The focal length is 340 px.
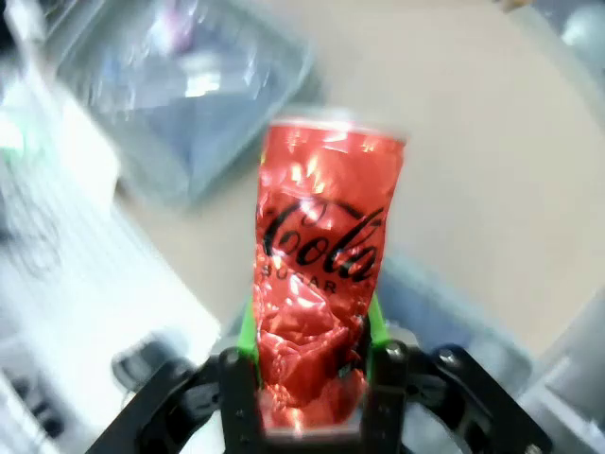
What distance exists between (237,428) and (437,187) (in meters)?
0.353

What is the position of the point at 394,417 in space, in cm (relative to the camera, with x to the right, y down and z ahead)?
(2.4, 4.7, 7.8)

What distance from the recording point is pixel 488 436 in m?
0.069

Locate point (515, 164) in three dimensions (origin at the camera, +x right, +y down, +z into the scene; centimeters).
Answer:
(26.0, -8.6, 35.9)

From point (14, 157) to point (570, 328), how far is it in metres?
1.019

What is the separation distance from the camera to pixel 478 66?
1.162 ft

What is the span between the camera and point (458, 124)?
14.26 inches

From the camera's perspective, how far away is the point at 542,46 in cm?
34.2

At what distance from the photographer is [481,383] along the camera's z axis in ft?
0.281

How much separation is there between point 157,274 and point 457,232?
40.0 cm

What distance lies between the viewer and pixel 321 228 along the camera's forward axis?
10.4 cm

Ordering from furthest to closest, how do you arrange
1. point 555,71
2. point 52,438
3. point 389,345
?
1. point 52,438
2. point 555,71
3. point 389,345

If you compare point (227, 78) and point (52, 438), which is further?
point (52, 438)

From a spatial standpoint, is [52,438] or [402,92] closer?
[402,92]

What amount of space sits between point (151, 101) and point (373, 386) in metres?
0.419

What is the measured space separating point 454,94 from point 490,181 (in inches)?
4.43

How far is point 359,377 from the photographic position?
0.394 ft

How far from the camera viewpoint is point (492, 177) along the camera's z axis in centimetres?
36.3

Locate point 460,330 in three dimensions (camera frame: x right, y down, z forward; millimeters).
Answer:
(189, 116, 371)

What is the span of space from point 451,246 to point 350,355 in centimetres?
30.0

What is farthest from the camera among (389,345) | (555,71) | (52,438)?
(52,438)

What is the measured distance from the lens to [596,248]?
354mm
